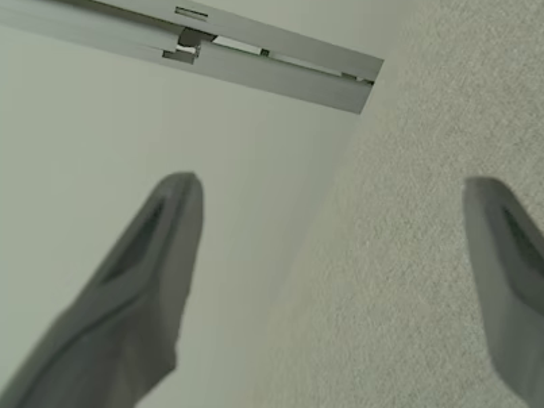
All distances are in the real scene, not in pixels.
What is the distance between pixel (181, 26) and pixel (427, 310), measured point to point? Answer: 52.8 cm.
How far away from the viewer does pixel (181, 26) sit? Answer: 72.6 cm.
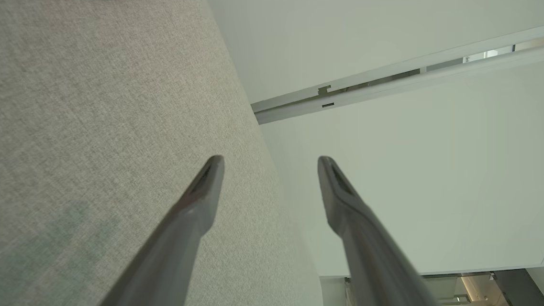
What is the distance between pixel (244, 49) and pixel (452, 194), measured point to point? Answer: 83.3 cm.
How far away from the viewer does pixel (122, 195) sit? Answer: 14.7 cm.
